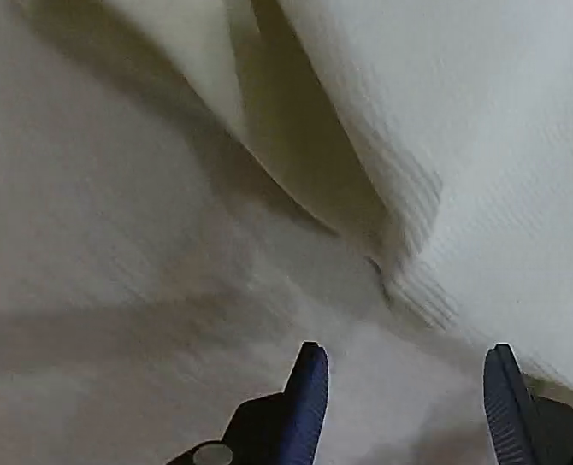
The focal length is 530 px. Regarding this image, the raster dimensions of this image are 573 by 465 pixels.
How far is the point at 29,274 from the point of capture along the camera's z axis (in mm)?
193

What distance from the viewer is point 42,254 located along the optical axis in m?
0.190

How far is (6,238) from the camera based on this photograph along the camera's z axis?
7.43 inches

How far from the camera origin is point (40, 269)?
192mm
